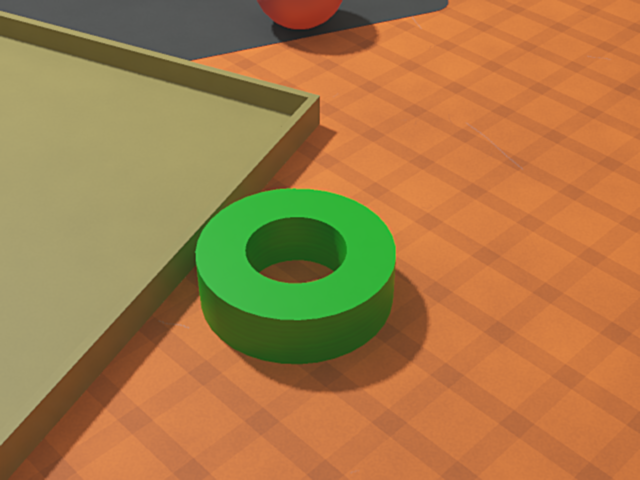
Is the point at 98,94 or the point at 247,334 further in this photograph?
the point at 98,94

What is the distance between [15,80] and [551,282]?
0.782 feet

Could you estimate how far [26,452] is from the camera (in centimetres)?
26.6

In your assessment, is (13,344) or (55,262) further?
(55,262)

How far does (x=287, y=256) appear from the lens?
0.329m

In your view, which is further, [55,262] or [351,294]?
[55,262]

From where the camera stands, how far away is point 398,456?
269 mm

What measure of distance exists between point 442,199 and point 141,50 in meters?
0.147

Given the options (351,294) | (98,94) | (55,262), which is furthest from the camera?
(98,94)

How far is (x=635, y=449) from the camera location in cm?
27.1

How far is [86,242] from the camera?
332 millimetres

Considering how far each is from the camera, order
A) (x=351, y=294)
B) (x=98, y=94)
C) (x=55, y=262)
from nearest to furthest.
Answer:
(x=351, y=294), (x=55, y=262), (x=98, y=94)

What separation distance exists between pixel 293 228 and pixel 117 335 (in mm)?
68

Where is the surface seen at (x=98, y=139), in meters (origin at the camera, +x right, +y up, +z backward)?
(-0.086, 0.039, -0.379)

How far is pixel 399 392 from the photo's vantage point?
0.939 ft

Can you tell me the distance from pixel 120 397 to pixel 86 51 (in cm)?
19.4

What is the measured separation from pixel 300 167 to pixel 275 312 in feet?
0.327

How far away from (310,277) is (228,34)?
0.557ft

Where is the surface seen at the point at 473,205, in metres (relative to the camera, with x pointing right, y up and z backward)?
(0.056, 0.013, -0.354)

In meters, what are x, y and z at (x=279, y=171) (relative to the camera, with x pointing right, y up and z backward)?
(-0.015, 0.026, -0.369)

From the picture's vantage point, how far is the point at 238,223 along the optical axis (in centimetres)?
31.5

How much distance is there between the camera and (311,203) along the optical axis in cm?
32.3

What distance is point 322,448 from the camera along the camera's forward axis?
27.1 centimetres
